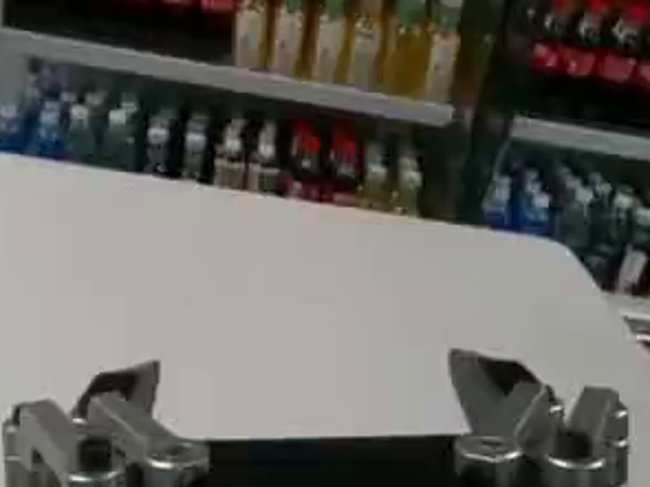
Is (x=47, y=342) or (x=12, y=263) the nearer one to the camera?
(x=47, y=342)

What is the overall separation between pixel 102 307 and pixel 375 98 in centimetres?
96.5

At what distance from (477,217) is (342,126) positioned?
0.335 m

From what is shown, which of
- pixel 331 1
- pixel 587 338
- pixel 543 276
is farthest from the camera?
pixel 331 1

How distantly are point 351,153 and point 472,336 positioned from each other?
3.035 feet

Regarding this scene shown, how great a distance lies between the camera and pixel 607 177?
5.311 ft

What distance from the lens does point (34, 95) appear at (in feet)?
4.798

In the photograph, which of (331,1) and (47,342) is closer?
(47,342)

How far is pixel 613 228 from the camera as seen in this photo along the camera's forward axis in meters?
1.509

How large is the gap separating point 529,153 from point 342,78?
1.655 feet

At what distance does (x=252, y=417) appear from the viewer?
40.7 cm

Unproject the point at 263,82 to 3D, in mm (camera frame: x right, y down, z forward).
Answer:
(-114, -296, 1332)

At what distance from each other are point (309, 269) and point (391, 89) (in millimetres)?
881

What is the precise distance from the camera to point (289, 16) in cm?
131.5

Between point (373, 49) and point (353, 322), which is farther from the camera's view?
point (373, 49)

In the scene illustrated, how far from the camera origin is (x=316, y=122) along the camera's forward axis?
1525mm

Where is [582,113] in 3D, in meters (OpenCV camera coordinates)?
(0.497, -0.251, 1.423)

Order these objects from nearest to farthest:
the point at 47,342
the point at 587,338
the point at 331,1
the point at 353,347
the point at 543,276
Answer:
1. the point at 47,342
2. the point at 353,347
3. the point at 587,338
4. the point at 543,276
5. the point at 331,1

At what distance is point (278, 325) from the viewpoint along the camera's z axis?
19.45 inches

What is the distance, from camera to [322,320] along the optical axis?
51.1 cm

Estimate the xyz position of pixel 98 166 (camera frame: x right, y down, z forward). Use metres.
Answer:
(-0.454, -0.154, 1.435)

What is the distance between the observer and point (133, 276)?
0.513 meters

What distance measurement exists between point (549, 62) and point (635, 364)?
3.084 feet
